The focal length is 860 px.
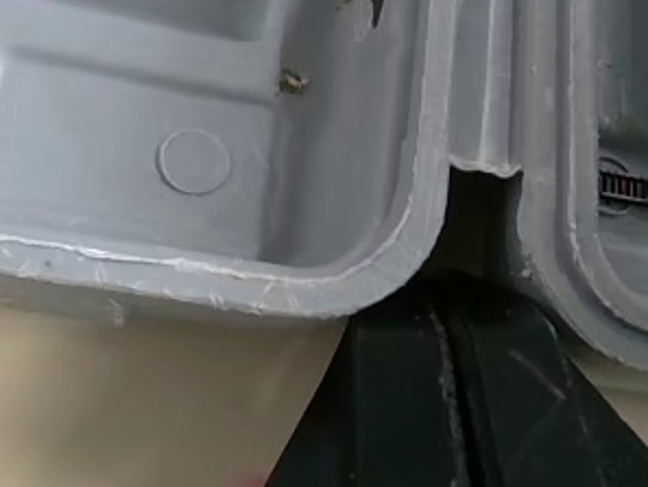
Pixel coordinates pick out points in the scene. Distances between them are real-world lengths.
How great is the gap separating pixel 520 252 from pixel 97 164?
0.048m

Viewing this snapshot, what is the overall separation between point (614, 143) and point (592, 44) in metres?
0.023

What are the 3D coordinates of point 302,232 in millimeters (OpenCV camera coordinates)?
(-2, -1, 97)

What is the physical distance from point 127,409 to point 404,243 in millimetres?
40

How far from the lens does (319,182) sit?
98 millimetres

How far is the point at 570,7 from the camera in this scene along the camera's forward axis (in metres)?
0.092

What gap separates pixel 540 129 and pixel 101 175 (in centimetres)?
4.8

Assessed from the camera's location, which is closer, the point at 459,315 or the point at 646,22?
the point at 459,315

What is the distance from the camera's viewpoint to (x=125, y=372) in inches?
3.90

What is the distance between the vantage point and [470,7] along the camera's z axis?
0.092 meters

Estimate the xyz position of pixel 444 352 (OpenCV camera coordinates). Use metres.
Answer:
(0.011, 0.010, 0.078)

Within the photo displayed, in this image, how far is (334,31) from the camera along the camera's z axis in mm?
105

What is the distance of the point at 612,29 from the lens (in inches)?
4.47

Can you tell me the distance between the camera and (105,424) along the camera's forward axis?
98mm

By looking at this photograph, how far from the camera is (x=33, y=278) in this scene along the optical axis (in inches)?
2.86

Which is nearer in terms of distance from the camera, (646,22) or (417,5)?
(417,5)

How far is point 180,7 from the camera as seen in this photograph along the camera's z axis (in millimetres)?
103

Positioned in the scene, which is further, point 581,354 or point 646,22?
point 646,22

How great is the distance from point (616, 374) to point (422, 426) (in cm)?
3.2

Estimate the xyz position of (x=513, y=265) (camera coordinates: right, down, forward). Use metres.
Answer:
(0.019, 0.002, 0.085)
